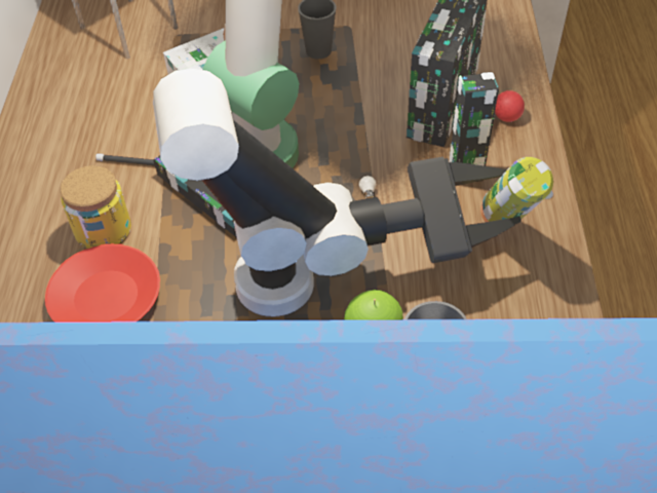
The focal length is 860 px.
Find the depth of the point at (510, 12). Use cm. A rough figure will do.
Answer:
I'd say 159cm.
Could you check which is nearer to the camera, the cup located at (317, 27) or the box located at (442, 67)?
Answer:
The nearer one is the box.
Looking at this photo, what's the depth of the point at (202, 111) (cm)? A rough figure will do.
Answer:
Its depth is about 90cm.
